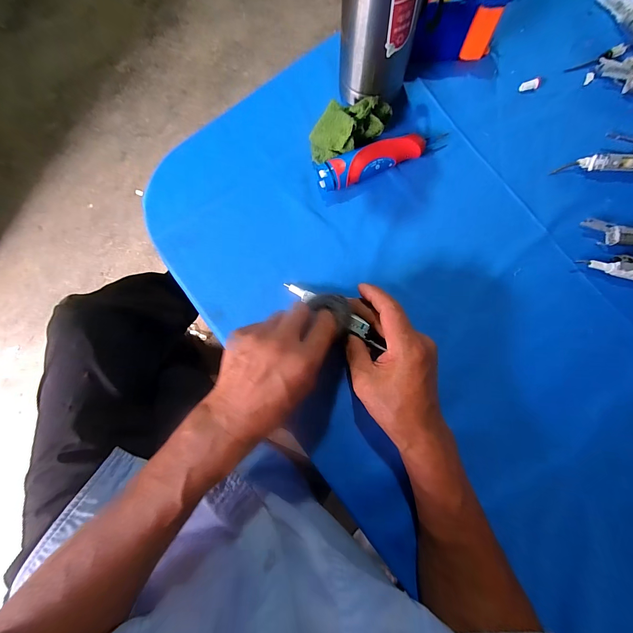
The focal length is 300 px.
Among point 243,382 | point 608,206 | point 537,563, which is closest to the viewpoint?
point 243,382

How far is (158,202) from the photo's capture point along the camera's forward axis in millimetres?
371

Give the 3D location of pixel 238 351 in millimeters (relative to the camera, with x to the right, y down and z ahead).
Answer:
(-66, 30, 256)

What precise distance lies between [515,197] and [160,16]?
1515mm

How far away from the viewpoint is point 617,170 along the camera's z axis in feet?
1.13

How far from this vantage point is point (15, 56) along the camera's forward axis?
1133 mm

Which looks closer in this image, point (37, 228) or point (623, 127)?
point (623, 127)

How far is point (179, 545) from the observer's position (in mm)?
313

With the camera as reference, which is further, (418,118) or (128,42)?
(128,42)

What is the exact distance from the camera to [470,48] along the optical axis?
0.37m

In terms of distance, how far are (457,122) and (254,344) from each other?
1.187 ft

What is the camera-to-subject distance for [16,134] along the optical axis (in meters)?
1.08

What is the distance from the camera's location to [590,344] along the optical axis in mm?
329

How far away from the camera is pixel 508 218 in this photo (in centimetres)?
35.5

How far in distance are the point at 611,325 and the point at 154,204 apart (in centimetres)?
54.3

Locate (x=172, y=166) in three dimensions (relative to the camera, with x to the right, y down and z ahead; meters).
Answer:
(-0.180, -0.188, 0.378)

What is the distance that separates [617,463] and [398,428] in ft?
0.82

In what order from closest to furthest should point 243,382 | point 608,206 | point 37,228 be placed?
point 243,382 < point 608,206 < point 37,228

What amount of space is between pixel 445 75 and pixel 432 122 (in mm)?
69

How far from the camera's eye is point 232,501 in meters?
0.33

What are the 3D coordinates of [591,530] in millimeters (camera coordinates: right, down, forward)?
(273, 212, 299)

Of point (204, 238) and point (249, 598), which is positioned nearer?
point (249, 598)

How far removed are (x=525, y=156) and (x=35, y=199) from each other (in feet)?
4.76
